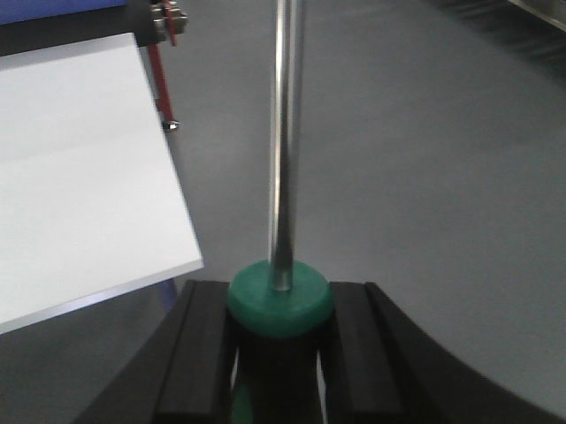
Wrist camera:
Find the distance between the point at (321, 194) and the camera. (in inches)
Approximately 66.6 in.
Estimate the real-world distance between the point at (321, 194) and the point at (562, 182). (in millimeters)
That's roughly 920 mm.
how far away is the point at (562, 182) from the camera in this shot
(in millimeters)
Depth: 1684 mm.
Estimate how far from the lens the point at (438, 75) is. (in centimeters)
223.1 cm, roughly.
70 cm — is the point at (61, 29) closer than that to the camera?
Nope.
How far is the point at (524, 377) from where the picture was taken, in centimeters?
Depth: 119.3 cm.
